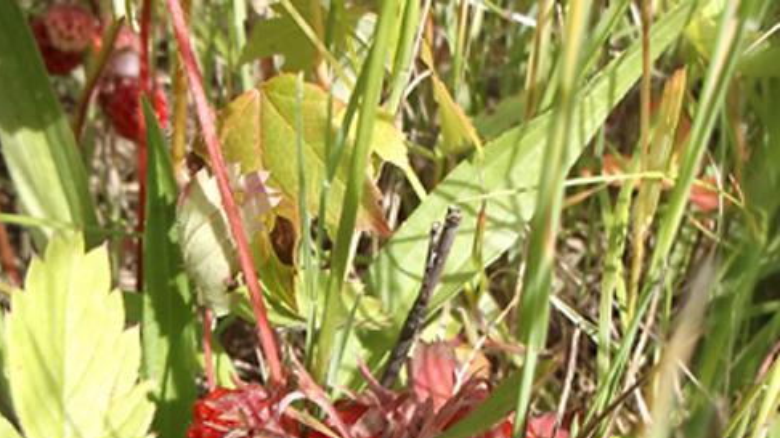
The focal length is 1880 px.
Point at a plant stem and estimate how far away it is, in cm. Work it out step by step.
Position in the image: (424, 294)
Edge pixels: (387, 385), (456, 210)
Size in the image = √((456 - 387)² + (385 - 210)²) = 188 px
Physical size ≈ 1.9 cm
Depth = focal length · physical size / size in the image = 1880 · 1.9 / 188 = 19.0 cm
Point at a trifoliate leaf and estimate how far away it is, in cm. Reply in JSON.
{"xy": [76, 371], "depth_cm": 17.6}
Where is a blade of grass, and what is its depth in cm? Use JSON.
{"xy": [166, 361], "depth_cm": 21.8}
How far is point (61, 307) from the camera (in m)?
0.180
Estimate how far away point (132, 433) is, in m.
0.174
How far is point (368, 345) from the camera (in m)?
0.223
